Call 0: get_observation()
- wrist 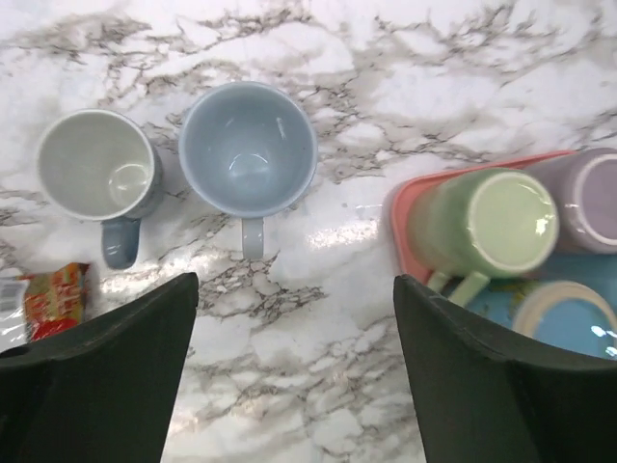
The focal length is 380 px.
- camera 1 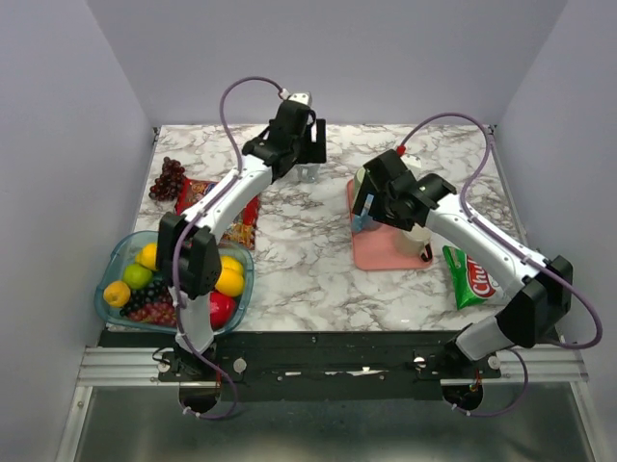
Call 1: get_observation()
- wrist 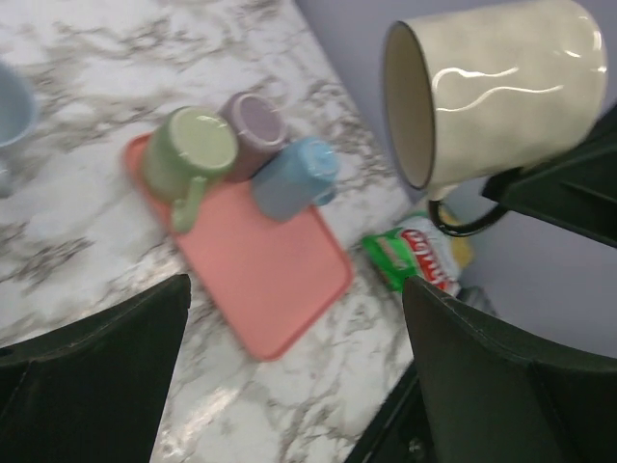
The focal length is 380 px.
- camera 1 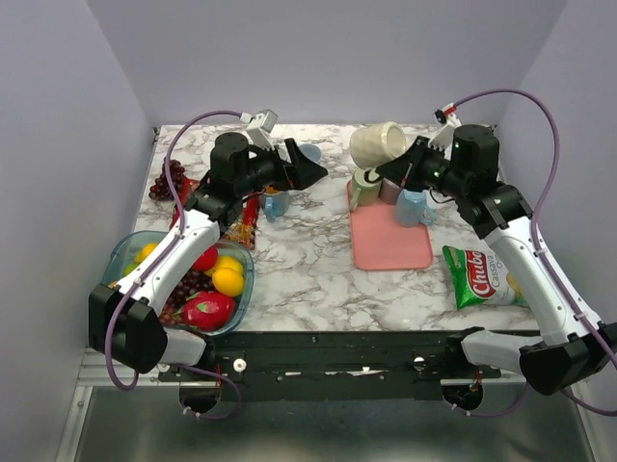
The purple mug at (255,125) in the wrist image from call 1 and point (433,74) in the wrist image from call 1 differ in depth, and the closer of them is point (433,74) in the wrist image from call 1.
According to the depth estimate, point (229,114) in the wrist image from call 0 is 25.3 centimetres from the camera.
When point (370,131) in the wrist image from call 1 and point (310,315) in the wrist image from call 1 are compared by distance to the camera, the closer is point (310,315) in the wrist image from call 1.
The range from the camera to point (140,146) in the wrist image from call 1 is 43.7 centimetres.
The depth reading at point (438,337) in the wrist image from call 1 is 10.9 centimetres.
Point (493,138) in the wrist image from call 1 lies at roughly 18.2 centimetres from the camera.
